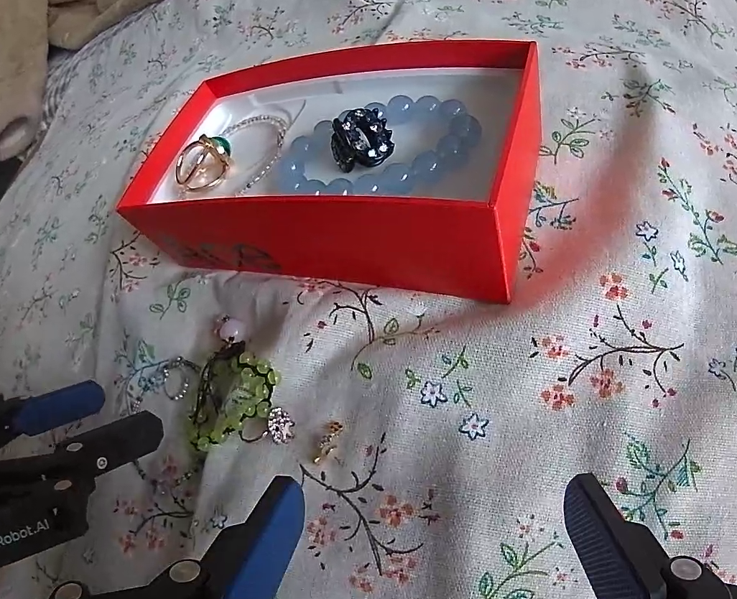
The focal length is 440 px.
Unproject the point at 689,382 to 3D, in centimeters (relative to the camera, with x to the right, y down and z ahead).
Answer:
(11.5, 2.7, 12.7)

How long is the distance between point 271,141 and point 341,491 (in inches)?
6.27

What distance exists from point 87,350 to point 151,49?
420mm

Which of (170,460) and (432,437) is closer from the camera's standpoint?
(432,437)

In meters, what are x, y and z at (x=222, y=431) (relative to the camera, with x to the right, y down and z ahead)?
(-0.059, 0.049, 0.163)

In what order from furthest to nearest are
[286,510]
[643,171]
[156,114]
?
[156,114] → [643,171] → [286,510]

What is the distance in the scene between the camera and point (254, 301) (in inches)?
7.62

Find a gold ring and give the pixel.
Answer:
(203, 163)

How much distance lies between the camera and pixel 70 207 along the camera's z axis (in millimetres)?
316

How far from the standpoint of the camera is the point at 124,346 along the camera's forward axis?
219mm

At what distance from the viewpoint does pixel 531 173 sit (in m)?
0.169

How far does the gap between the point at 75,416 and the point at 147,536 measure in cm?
8.1

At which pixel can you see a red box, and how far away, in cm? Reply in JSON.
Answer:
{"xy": [361, 242], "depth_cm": 15.2}

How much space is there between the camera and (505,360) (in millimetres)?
145

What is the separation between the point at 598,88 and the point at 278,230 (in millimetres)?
186

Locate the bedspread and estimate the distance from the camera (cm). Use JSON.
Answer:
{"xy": [720, 328], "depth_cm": 13.2}

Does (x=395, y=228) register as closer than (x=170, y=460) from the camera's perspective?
Yes

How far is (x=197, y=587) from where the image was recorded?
0.066 m

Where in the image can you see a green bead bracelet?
(234, 397)

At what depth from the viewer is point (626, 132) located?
0.181m

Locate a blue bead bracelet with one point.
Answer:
(426,163)

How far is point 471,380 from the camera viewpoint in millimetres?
149
